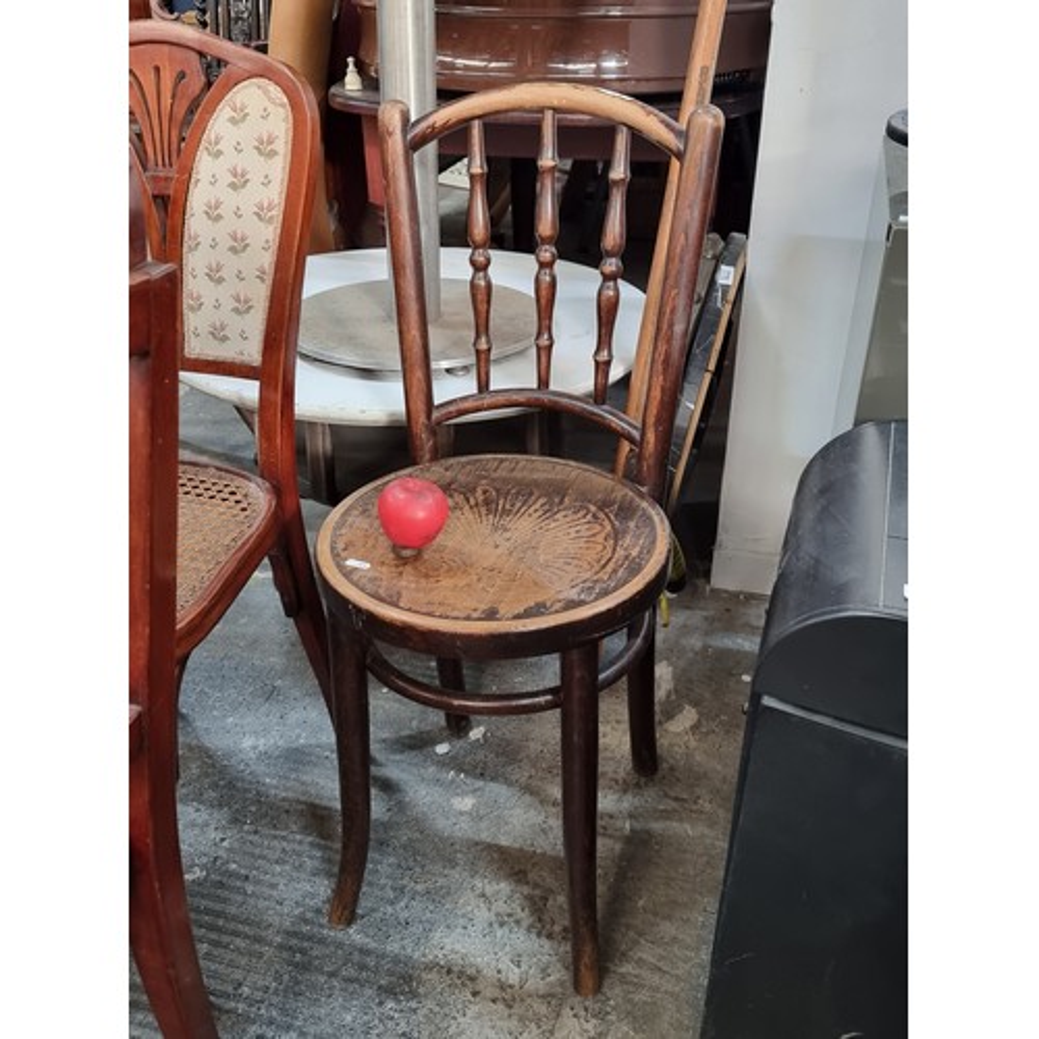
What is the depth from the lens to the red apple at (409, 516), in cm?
118.5
